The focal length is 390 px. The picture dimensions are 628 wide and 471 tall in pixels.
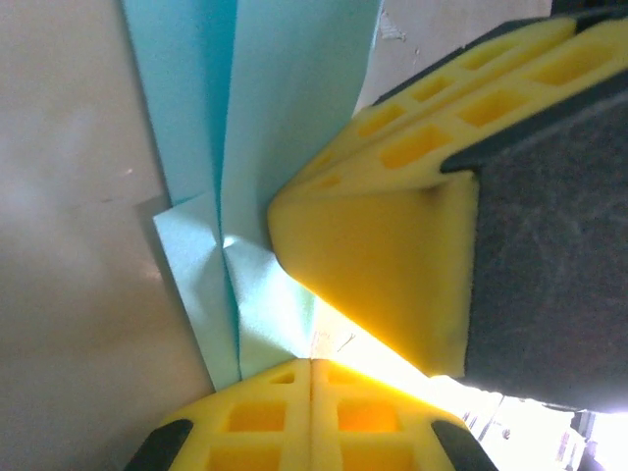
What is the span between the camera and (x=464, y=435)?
0.060m

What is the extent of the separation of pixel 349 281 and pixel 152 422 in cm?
4.3

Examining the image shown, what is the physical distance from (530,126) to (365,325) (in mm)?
39

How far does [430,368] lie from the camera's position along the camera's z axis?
60 mm

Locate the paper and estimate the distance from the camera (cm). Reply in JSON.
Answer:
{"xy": [285, 98], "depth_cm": 7.5}

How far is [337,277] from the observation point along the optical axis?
0.067 m

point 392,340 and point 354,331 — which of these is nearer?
point 392,340

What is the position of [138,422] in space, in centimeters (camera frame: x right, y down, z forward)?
(-2.9, 3.2, 6.6)

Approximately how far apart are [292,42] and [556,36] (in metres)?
0.046

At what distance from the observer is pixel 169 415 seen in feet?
0.231

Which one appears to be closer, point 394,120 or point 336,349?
point 394,120

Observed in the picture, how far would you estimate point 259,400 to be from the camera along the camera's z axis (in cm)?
7.2

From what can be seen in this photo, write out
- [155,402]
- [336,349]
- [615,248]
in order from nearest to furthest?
[615,248]
[155,402]
[336,349]

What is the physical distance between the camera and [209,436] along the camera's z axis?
0.060 metres

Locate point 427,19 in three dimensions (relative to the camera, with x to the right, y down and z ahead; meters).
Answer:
(0.033, -0.061, 0.106)

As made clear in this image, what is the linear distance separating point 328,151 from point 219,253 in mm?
31

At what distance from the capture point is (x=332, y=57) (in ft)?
0.267

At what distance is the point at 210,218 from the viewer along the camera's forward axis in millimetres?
68
